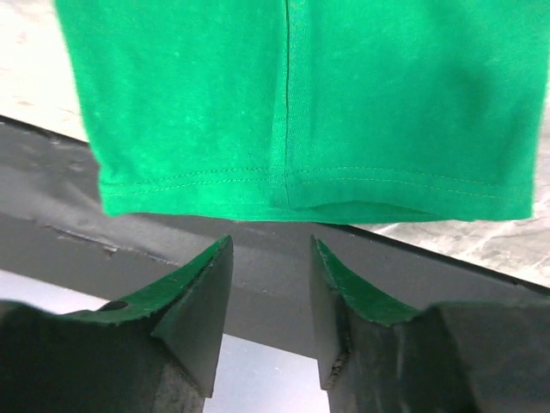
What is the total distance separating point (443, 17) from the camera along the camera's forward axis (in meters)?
0.14

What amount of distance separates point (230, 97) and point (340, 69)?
5.6 centimetres

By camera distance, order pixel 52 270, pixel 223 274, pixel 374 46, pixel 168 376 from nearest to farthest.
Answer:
1. pixel 168 376
2. pixel 223 274
3. pixel 374 46
4. pixel 52 270

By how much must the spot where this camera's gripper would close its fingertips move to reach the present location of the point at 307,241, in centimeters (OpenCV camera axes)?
(2.1, 0.4, 6.1)

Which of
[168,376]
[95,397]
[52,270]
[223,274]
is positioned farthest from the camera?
[52,270]

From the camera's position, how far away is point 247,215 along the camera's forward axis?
193mm

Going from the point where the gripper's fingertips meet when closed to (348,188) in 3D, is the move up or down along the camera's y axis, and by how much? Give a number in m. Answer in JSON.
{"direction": "up", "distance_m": 0.027}

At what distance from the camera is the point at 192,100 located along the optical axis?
0.17m

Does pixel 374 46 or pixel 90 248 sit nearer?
pixel 374 46

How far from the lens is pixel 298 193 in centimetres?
18.1

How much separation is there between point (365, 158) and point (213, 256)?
0.10 m

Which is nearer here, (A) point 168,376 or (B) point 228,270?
(A) point 168,376

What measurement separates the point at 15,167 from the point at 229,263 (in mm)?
162

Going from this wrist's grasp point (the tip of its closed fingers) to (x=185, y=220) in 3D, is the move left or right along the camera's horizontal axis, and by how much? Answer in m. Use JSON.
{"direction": "left", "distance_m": 0.056}

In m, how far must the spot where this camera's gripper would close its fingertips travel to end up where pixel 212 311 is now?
0.05

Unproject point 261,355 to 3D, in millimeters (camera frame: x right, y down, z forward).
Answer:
(-16, 119, 267)

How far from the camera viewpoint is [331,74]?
0.16 m

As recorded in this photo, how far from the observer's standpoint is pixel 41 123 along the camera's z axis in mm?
192

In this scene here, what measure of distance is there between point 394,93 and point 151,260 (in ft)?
0.59

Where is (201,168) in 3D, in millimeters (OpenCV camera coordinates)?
(-45, -21, 190)

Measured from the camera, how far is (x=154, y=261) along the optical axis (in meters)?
0.23

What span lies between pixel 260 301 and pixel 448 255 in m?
0.13

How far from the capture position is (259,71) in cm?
16.4

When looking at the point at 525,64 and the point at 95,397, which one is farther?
the point at 525,64

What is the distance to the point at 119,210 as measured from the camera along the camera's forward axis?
0.20 metres

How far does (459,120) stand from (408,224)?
64mm

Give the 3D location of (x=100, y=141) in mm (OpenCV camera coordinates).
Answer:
(-101, -35, 187)
